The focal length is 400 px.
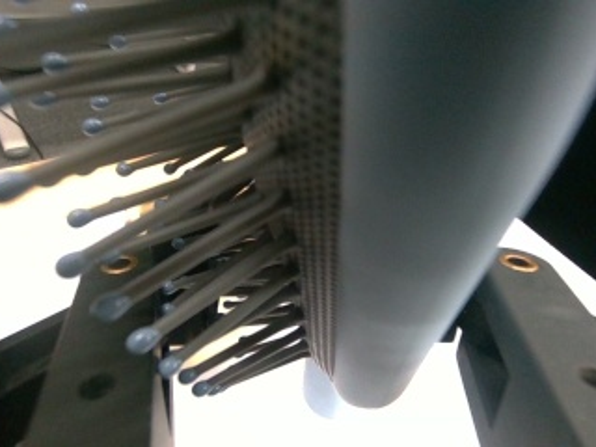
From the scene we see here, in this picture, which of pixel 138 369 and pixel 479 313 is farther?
pixel 479 313

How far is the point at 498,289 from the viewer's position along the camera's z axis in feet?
0.240

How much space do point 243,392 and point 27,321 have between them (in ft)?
0.513

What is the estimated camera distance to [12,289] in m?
0.275

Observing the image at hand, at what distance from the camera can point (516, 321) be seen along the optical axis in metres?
0.066

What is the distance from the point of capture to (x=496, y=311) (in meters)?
0.072

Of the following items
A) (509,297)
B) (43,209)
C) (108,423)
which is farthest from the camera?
(43,209)

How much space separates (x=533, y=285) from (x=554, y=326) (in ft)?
0.035

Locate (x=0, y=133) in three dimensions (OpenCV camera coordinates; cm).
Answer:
(-92.8, -28.3, 119.9)

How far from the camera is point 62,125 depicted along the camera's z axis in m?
1.324

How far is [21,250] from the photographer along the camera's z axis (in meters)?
0.299

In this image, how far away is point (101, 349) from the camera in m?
0.059

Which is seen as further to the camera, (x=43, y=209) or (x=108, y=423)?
(x=43, y=209)

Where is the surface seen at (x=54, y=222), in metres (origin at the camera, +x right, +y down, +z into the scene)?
(-0.203, -0.001, 0.324)

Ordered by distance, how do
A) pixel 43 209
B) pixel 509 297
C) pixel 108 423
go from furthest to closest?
pixel 43 209 → pixel 509 297 → pixel 108 423

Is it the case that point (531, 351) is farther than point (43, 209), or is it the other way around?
point (43, 209)

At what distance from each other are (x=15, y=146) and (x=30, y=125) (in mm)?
131

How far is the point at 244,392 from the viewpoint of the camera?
0.277 m

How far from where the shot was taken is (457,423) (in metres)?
0.310

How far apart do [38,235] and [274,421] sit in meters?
0.233

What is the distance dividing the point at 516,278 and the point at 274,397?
241 millimetres

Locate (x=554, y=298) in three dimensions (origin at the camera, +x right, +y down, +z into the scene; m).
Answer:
(0.044, 0.013, 0.072)
